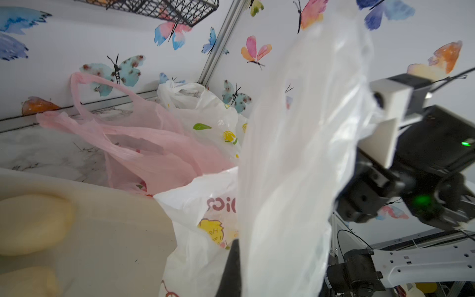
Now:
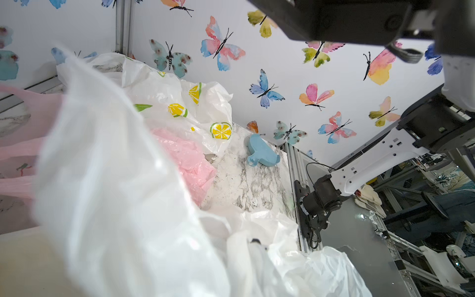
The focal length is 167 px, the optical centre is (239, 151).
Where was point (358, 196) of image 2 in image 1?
[401, 296]
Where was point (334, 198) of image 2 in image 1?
[370, 280]
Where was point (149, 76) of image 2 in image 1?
[217, 106]
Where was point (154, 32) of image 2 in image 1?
[230, 75]
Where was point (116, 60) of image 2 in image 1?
[197, 89]
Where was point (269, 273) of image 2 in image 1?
moved
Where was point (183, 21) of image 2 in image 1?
[254, 71]
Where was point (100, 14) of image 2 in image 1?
[197, 57]
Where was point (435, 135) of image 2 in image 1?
moved
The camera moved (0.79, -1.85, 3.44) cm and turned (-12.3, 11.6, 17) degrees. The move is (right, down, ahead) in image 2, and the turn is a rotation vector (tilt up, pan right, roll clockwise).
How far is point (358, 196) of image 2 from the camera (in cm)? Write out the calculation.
In image 1: (401, 296)
Lens distortion: small, but non-square pixels can throw off triangulation
Depth ~ 81.1 cm
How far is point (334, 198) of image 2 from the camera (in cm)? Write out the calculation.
In image 1: (370, 280)
Lens distortion: small, but non-square pixels can throw off triangulation
Depth ~ 46.2 cm
